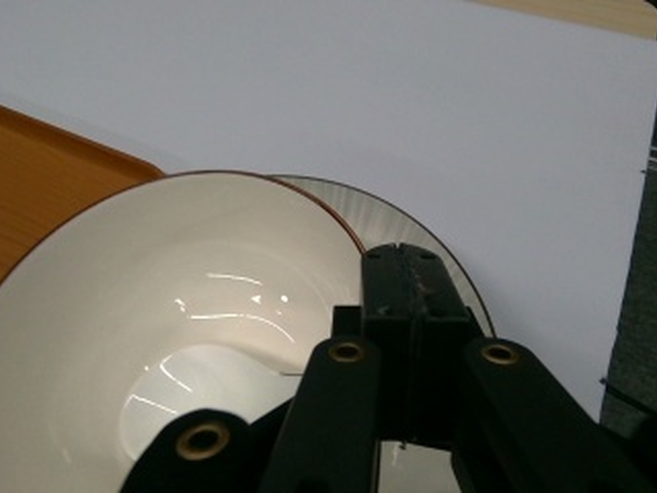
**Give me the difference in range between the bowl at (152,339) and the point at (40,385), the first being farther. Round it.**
0.03 m.

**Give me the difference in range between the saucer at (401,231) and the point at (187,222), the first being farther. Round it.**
0.03 m.

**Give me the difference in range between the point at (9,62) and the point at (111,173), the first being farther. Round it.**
0.08 m.

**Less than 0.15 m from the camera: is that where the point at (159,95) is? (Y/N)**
N.

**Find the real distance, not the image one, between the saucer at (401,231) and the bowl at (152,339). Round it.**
0.11 m.

